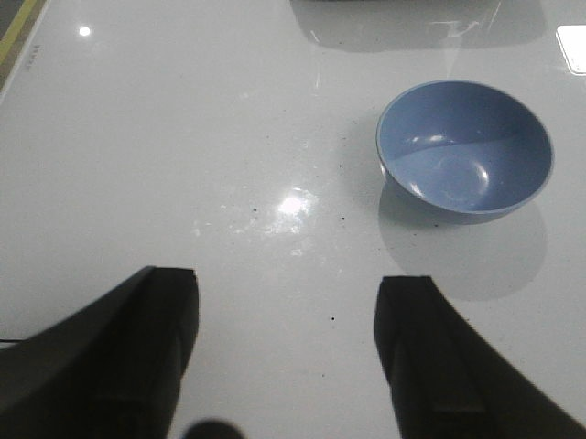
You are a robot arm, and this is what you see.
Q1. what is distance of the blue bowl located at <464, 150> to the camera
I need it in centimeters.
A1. Approx. 40.8 centimeters.

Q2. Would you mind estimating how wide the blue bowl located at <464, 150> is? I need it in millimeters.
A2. Approx. 131 millimeters.

